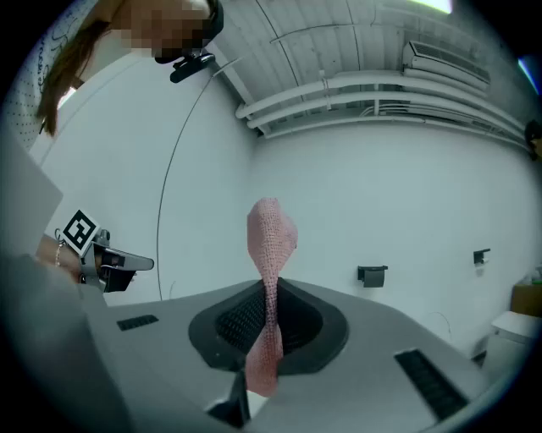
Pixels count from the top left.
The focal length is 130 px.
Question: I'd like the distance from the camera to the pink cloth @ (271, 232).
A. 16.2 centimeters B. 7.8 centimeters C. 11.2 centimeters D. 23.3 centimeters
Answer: C

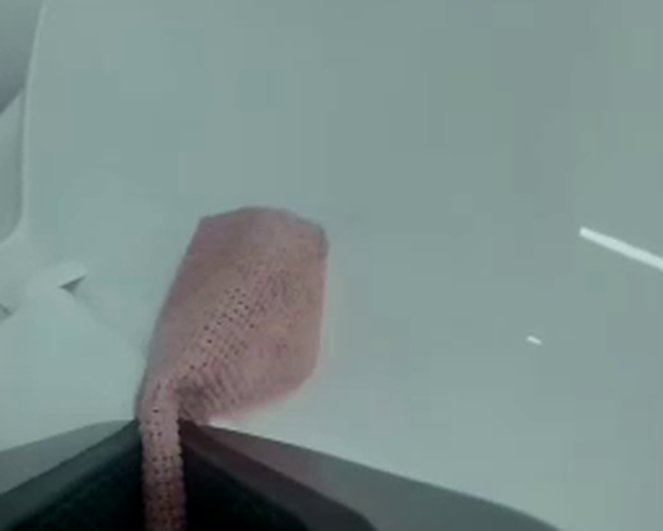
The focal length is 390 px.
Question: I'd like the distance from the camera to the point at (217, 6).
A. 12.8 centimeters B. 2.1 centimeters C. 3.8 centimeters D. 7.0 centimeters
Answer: A

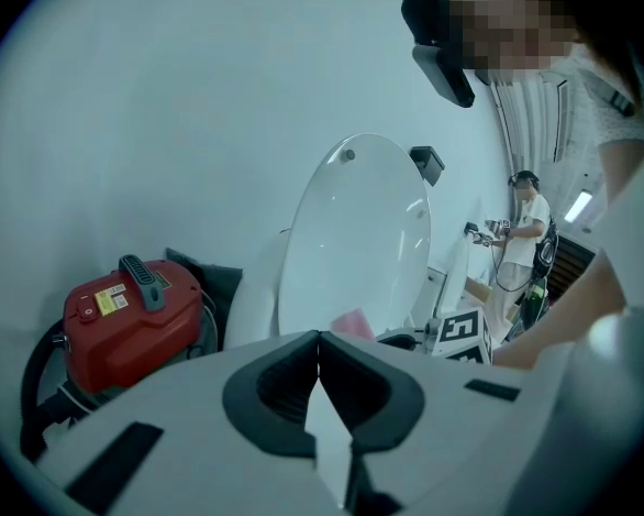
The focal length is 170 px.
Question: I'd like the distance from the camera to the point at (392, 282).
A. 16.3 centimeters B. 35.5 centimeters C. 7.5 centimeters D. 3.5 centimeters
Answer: B

